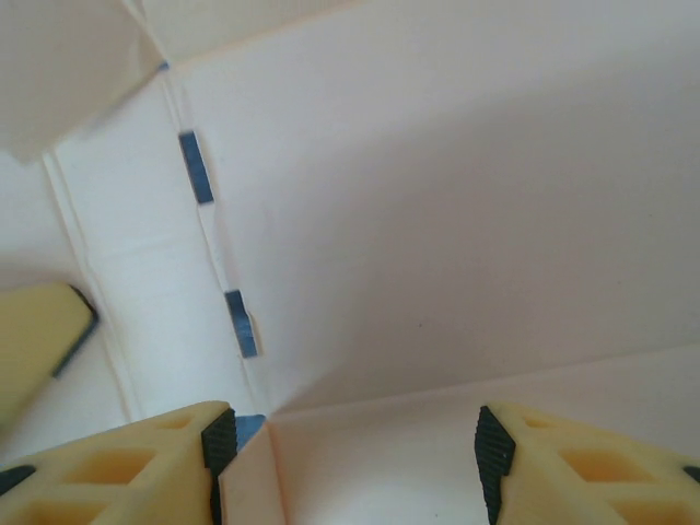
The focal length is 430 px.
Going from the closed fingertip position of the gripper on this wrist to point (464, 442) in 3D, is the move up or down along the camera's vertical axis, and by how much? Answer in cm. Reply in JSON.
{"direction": "down", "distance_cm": 1.8}

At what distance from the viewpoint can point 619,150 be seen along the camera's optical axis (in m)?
0.107

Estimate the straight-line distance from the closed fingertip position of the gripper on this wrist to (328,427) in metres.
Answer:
0.039

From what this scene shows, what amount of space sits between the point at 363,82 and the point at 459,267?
56mm

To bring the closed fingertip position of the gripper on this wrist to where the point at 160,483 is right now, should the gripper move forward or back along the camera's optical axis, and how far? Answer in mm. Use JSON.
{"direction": "back", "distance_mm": 33}

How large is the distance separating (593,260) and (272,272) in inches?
3.42

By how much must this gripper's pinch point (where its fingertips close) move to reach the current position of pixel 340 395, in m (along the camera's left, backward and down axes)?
(0.004, -0.033, 0.005)

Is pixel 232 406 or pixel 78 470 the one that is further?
pixel 232 406

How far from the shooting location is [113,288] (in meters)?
0.130

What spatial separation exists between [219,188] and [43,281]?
0.214ft

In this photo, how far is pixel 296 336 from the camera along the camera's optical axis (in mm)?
125

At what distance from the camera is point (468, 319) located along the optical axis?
118 millimetres

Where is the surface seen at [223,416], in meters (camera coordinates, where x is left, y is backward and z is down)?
(0.026, -0.086, 0.032)

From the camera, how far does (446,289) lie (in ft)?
0.385

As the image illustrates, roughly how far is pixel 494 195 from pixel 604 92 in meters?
0.036

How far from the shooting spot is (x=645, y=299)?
110mm

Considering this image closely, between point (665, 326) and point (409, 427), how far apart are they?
2.89 inches

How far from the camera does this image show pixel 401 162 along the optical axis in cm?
11.4

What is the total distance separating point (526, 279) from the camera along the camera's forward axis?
11.4 cm

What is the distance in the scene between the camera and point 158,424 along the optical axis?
0.253ft

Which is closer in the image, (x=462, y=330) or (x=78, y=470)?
(x=78, y=470)

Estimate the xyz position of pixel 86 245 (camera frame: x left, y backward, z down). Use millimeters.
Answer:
(81, -129, -4)

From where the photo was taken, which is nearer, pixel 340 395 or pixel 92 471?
pixel 92 471

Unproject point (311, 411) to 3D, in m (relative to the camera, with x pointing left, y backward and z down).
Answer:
(0.013, -0.128, 0.046)

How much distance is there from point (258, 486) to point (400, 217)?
0.271 feet
